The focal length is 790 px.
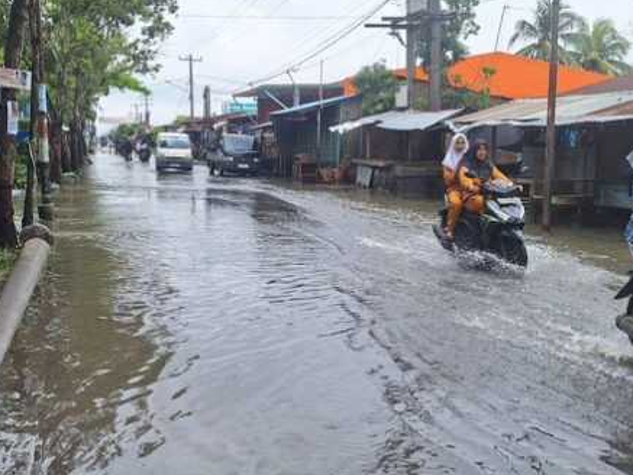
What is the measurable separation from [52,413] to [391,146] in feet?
75.0

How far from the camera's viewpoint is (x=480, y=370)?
5.71 metres

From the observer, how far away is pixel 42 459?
412cm

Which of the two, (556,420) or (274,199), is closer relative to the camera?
(556,420)

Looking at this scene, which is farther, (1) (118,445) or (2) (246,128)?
(2) (246,128)

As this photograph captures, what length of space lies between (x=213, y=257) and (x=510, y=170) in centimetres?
1184

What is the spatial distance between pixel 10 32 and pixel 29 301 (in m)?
4.25

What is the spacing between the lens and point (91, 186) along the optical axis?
26.2 m

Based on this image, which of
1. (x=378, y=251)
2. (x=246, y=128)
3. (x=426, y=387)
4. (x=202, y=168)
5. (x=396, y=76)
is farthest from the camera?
(x=246, y=128)

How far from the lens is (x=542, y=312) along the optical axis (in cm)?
762

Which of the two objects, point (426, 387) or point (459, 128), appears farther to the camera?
point (459, 128)

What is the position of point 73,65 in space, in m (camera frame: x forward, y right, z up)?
(28.90, -8.94, 6.30)

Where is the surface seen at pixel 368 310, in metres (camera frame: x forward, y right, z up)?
(7.67, 0.50, -0.71)

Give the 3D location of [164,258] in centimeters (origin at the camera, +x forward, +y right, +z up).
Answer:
(1075, -208, -29)

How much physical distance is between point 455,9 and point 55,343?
23002 millimetres

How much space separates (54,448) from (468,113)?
1965cm

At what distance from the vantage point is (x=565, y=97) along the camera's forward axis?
2027 centimetres

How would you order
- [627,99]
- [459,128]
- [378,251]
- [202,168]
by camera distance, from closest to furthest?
[378,251] < [627,99] < [459,128] < [202,168]

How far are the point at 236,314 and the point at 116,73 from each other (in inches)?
1289

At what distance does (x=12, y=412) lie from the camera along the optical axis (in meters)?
4.77

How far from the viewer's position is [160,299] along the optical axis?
8.06 m

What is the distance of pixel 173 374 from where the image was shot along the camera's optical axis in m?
5.57

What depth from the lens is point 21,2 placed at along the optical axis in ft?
32.7
